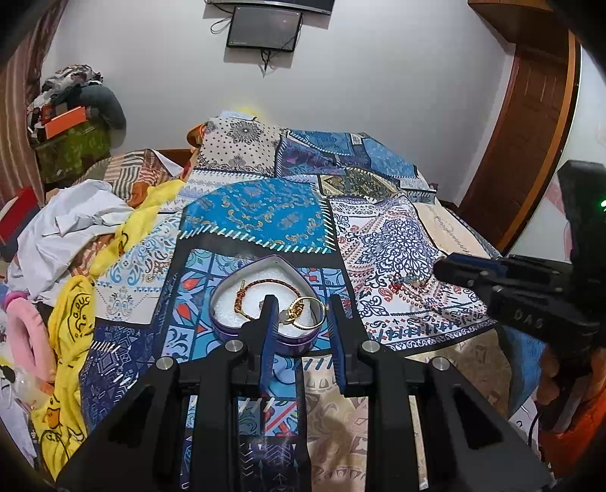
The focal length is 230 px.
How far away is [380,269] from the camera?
0.835ft

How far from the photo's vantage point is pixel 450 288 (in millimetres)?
244

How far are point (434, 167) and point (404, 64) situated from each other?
3.144 ft

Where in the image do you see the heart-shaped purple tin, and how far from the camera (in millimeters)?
[227,322], 185 millimeters

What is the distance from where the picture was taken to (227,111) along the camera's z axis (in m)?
0.708

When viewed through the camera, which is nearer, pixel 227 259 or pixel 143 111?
pixel 227 259

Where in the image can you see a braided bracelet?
[265, 286]

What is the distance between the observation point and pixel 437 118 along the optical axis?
1445mm

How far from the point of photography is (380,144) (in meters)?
0.846

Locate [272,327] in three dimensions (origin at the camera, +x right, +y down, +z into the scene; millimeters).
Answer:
(-14, 38, 99)

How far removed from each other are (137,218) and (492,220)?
7.454ft

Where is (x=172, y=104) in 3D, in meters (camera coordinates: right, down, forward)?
(-0.841, -0.895, 1.123)

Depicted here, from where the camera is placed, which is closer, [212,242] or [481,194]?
[212,242]

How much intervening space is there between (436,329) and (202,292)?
0.787 feet

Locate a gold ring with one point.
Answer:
[309, 313]

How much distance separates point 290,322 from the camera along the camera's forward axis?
195 mm

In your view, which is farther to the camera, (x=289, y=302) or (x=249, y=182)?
(x=249, y=182)

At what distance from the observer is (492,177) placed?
5.008 ft

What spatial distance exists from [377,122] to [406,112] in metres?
0.259

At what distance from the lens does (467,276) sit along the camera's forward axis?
0.444 ft
